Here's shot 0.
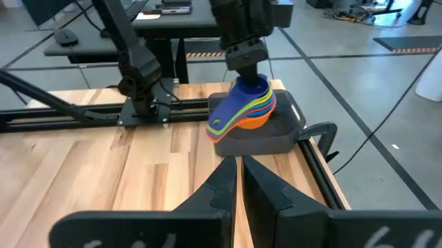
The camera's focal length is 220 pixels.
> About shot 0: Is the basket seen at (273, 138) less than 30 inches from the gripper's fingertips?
Yes
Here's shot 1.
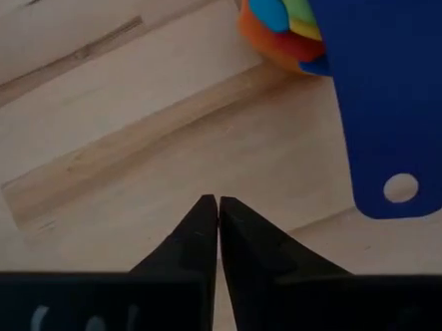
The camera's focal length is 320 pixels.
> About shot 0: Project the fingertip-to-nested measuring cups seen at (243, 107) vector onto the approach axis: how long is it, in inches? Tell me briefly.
9.6 inches or so.
